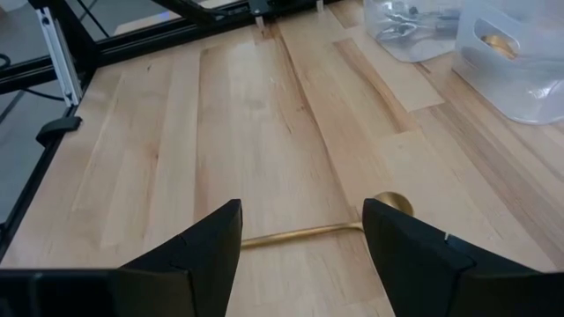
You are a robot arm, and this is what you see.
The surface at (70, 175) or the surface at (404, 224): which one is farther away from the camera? the surface at (70, 175)
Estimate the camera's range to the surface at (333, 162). 10.9 inches
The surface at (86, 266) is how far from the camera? 10.1 inches
